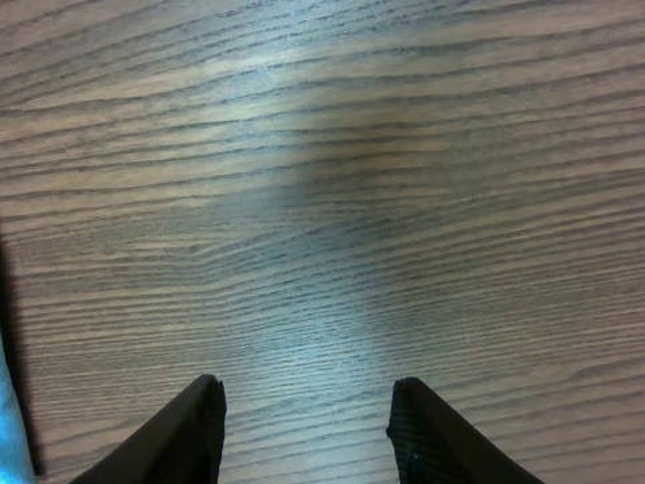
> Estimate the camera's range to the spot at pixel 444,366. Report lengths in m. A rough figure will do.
0.21 m
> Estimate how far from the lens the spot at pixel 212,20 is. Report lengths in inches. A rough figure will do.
6 in
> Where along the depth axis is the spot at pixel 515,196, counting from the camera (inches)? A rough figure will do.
7 in
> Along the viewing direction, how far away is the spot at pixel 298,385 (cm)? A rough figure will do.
22 cm
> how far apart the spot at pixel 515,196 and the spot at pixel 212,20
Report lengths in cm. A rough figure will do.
14 cm
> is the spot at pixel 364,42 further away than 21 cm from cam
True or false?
False
